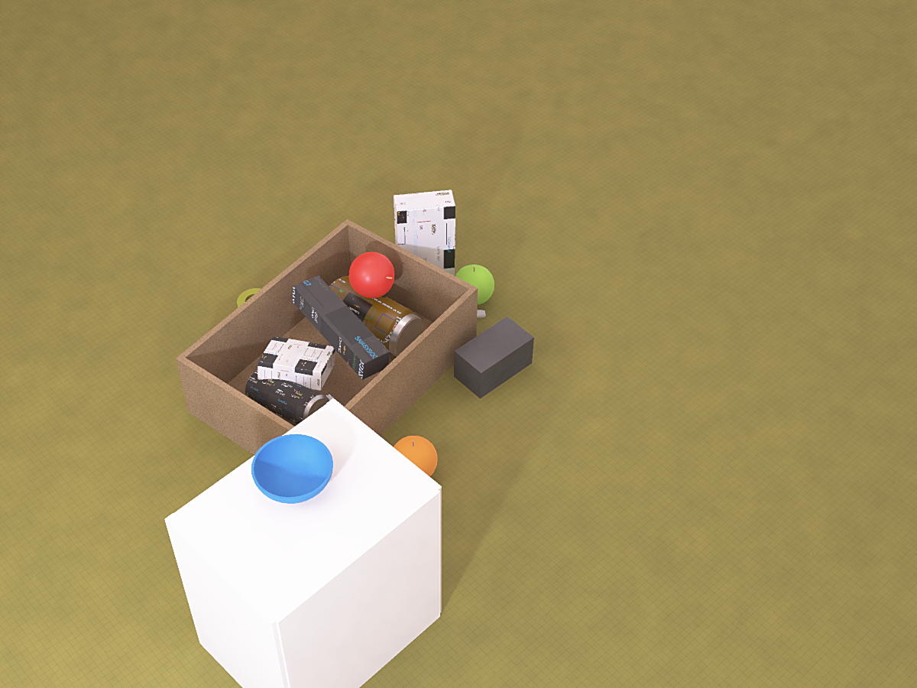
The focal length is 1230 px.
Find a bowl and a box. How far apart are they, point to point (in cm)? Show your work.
Bowl: pixel (292, 468), depth: about 143.7 cm
Box: pixel (341, 327), depth: about 180.7 cm
Gap in the image plane: about 17.0 cm
Depth gap = 180.7 - 143.7 = 37.0 cm
Straight-line distance = sqrt(gap in the image plane^2 + depth gap^2) = sqrt(17.0^2 + 37.0^2) = 40.7 cm
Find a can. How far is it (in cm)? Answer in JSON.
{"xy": [284, 397], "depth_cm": 175.9}
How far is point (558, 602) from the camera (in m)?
1.64
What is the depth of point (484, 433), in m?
1.84
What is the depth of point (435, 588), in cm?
156.2
